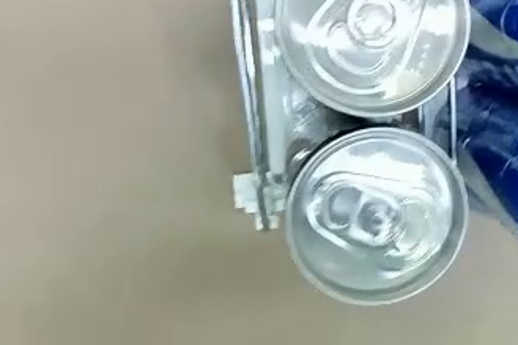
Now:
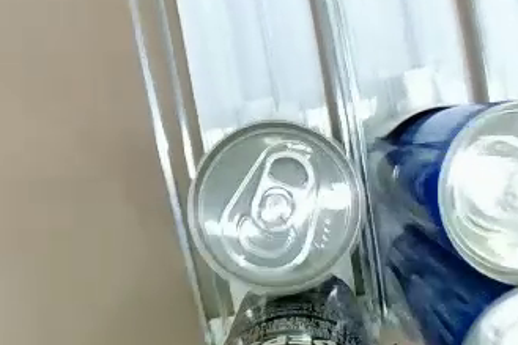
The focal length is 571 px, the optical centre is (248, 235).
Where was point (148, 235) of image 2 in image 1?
[177, 83]
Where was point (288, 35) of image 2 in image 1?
out of view
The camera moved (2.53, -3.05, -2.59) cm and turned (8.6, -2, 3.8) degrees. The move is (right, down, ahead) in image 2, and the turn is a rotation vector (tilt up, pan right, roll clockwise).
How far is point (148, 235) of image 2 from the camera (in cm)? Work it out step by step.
Same point in image 1: (177, 83)
Lens distortion: too large to triangulate
Estimated depth ≈ 30.5 cm
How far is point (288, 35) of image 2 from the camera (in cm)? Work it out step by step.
Same point in image 1: out of view, so can't triangulate
Estimated depth ≈ 27.1 cm
